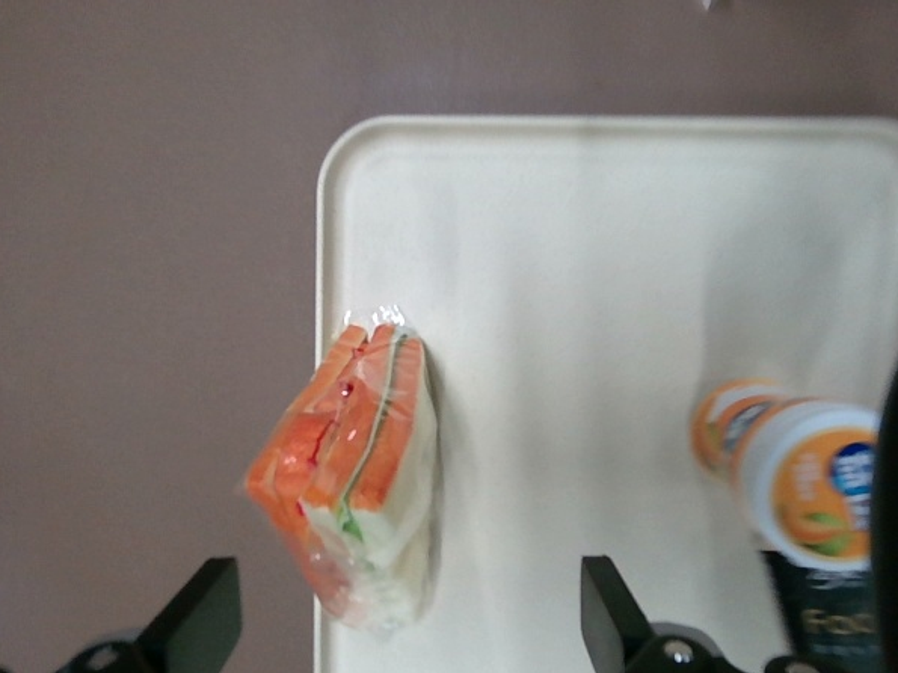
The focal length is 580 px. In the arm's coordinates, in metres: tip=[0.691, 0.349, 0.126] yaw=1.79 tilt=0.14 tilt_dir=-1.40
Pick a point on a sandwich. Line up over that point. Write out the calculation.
Sandwich: pixel (358, 480)
Spot straight below the gripper: (471, 440)
Offset right in the picture ≈ -0.025 m
Offset up in the picture ≈ 0.012 m (measured in the arm's xy plane; from this camera angle, the point appears below the landing spot)
Picture right, in the arm's axes = (cos(yaw), sin(yaw)) = (cos(1.79), sin(1.79)) = (-0.217, 0.976)
Picture up, in the arm's axes = (-sin(yaw), cos(yaw)) = (-0.976, -0.217)
Move = offset right × picture right + offset up × picture up = -0.025 × (-0.217, 0.976) + 0.012 × (-0.976, -0.217) = (-0.006, -0.027) m
Goal = tip + move = (0.691, 0.349) + (-0.006, -0.027) = (0.685, 0.322) m
Length of the move = √((-0.006)² + (-0.027)²) = 0.028 m
Lined up already (within 0.02 m)? 0.028 ≥ 0.02, so no
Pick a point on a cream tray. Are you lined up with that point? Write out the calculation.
Cream tray: pixel (596, 287)
Spot straight below the gripper: (471, 440)
Offset right in the picture ≈ 0.059 m
Offset up in the picture ≈ 0.072 m
Picture right, in the arm's axes = (cos(yaw), sin(yaw)) = (cos(1.79), sin(1.79)) = (-0.217, 0.976)
Picture up, in the arm's axes = (-sin(yaw), cos(yaw)) = (-0.976, -0.217)
Move = offset right × picture right + offset up × picture up = 0.059 × (-0.217, 0.976) + 0.072 × (-0.976, -0.217) = (-0.083, 0.042) m
Goal = tip + move = (0.691, 0.349) + (-0.083, 0.042) = (0.608, 0.391) m
Length of the move = √((-0.083)² + 0.042²) = 0.093 m
Lined up (within 0.02 m)? 0.093 ≥ 0.02, so no
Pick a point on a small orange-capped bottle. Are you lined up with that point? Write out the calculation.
Small orange-capped bottle: pixel (800, 483)
Spot straight below the gripper: (471, 440)
Offset right in the picture ≈ 0.115 m
Offset up in the picture ≈ 0.008 m (measured in the arm's xy plane; from this camera angle, the point appears below the landing spot)
Picture right, in the arm's axes = (cos(yaw), sin(yaw)) = (cos(1.79), sin(1.79)) = (-0.217, 0.976)
Picture up, in the arm's axes = (-sin(yaw), cos(yaw)) = (-0.976, -0.217)
Move = offset right × picture right + offset up × picture up = 0.115 × (-0.217, 0.976) + 0.008 × (-0.976, -0.217) = (-0.033, 0.111) m
Goal = tip + move = (0.691, 0.349) + (-0.033, 0.111) = (0.658, 0.460) m
Length of the move = √((-0.033)² + 0.111²) = 0.116 m
Lined up (within 0.02 m)? 0.116 ≥ 0.02, so no
